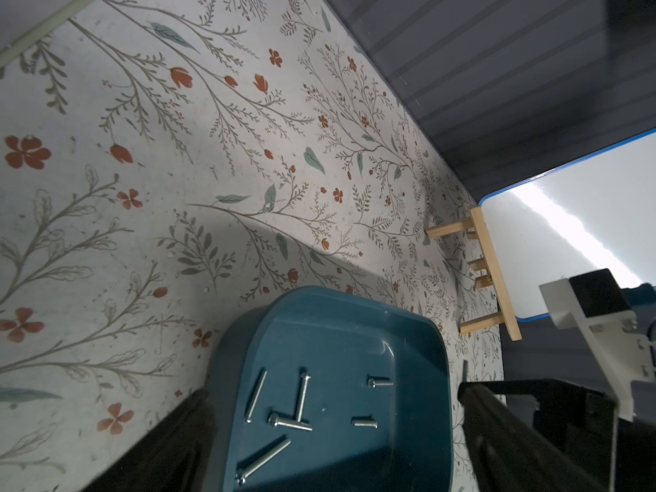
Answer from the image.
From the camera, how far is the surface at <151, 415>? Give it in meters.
About 0.157 m.

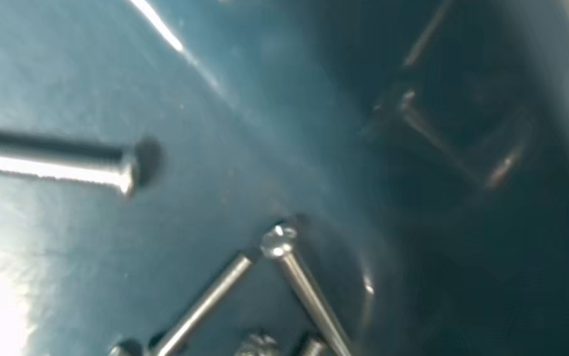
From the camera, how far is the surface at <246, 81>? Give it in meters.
About 0.093 m.

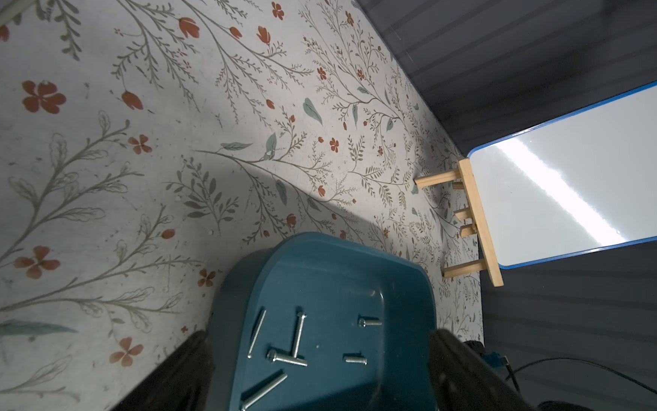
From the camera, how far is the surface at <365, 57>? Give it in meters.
About 0.373 m.

